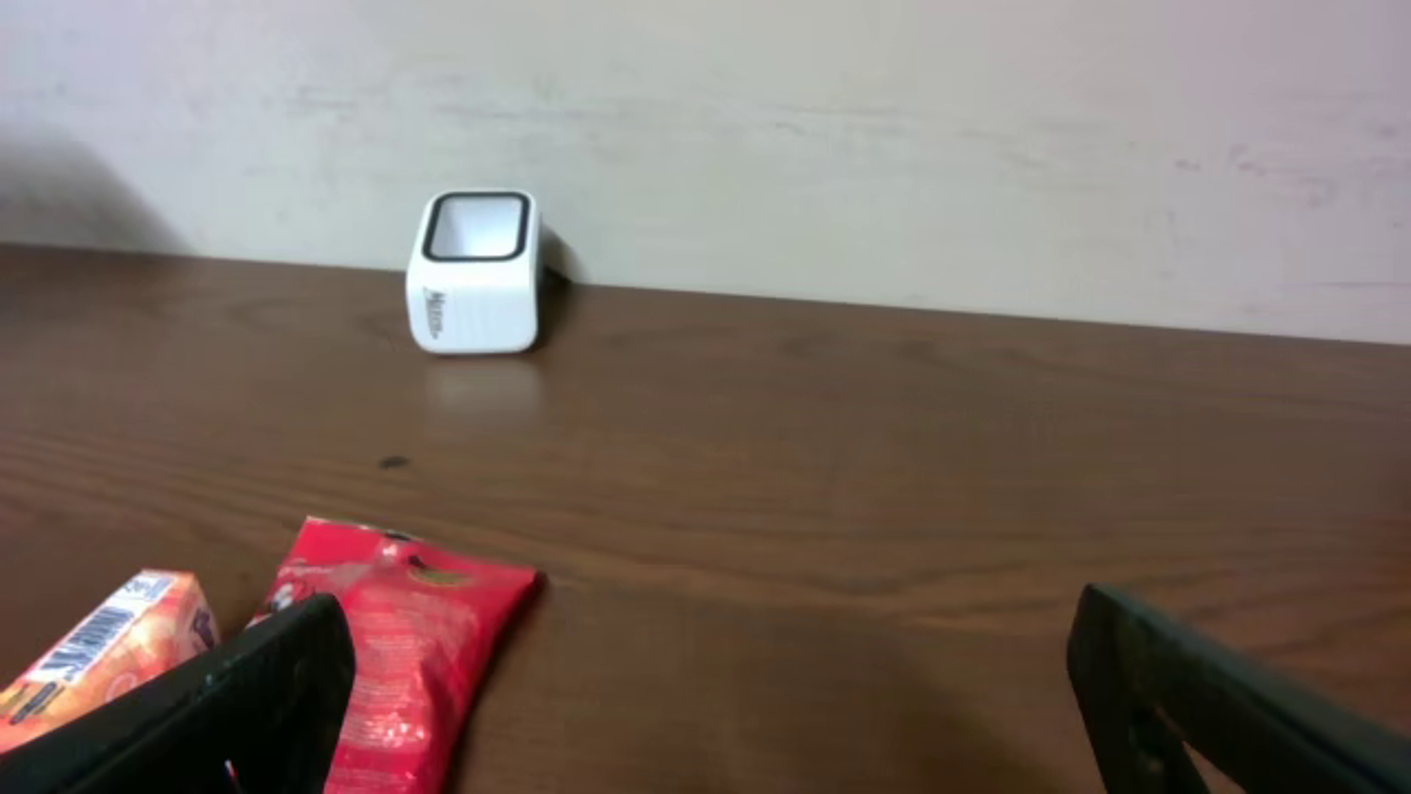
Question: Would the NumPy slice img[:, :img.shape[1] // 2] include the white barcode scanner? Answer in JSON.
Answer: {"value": "yes"}

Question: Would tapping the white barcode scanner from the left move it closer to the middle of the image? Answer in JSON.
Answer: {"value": "yes"}

